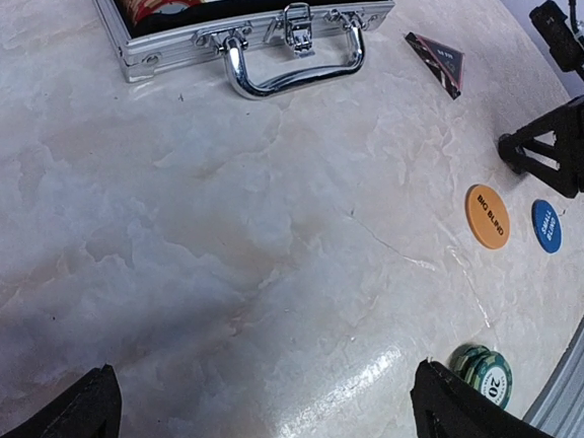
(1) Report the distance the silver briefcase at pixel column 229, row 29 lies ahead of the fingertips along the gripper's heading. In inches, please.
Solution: 5.6in
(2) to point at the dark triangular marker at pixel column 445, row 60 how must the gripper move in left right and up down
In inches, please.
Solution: 6.3in right, then 3.5in up
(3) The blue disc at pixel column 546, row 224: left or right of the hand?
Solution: Right
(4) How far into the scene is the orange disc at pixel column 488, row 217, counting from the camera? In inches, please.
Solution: 8.8in
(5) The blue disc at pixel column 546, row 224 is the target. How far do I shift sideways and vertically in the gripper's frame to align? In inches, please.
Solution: 10.0in right, then 1.2in down
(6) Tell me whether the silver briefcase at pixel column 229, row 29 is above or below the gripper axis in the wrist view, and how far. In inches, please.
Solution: 3.9in up
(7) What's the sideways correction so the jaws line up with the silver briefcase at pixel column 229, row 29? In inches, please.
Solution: 0.7in left
